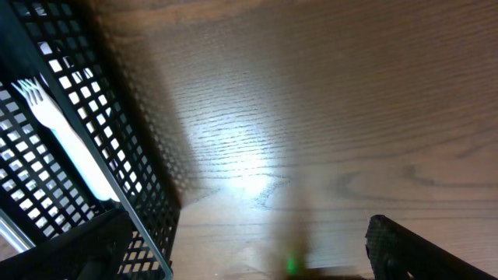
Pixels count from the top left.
teleop check: sideways distance from claw to the black basket at (54,46)?
(A) left by 0.137 m (B) right by 0.137 m
A
What direction, left or right, puts the gripper in line with the fork at (43,107)?
(A) left (B) right
A
How far forward must the end effector still travel before its fingertips draw even with the black basket at (54,46)?
(A) 0.117 m (B) 0.572 m (C) 0.336 m (D) 0.198 m
A
Point the gripper at the black basket at (54,46): going by the camera picture, up or down?
(A) up (B) down
A
